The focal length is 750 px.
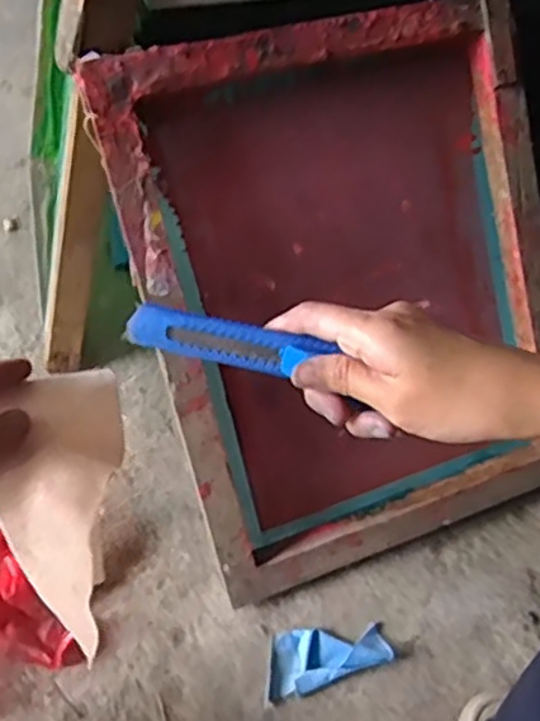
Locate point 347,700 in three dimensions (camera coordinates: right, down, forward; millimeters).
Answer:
(68, 283, 660)

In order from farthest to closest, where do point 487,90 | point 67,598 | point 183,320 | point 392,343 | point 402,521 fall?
point 402,521
point 487,90
point 67,598
point 183,320
point 392,343

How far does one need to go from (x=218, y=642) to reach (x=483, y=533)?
26.7 cm

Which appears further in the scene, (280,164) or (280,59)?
(280,164)

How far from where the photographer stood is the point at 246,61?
568 millimetres

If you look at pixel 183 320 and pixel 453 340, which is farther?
pixel 183 320

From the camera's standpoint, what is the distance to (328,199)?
25.39 inches

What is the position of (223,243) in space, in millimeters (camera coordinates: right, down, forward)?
(-38, -99, 633)

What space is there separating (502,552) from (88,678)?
38.6cm

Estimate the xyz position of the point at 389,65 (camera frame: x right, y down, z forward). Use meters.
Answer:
(0.104, -0.257, 0.629)

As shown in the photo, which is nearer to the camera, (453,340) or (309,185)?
(453,340)

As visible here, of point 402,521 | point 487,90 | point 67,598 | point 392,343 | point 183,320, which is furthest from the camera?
point 402,521

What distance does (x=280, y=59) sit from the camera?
1.877ft

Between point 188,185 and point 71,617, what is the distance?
1.082ft

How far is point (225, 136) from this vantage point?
2.014 feet

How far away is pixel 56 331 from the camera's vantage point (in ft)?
2.661

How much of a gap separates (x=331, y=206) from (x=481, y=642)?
0.409 metres

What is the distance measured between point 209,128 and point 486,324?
31.5 cm

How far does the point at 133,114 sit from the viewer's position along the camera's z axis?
1.861 ft

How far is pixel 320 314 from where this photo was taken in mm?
347

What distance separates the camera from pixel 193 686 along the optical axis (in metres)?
0.672

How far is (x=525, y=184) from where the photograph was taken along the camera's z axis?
65.2cm

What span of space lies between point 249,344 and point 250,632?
0.412 metres
